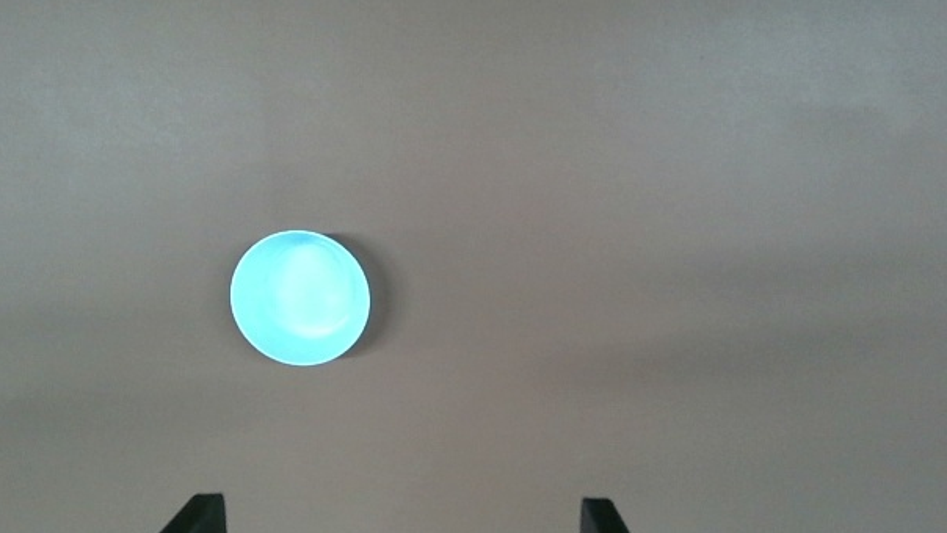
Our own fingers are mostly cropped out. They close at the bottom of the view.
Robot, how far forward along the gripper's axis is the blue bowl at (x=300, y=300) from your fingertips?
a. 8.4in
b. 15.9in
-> b
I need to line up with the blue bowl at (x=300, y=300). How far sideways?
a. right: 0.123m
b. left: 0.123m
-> b
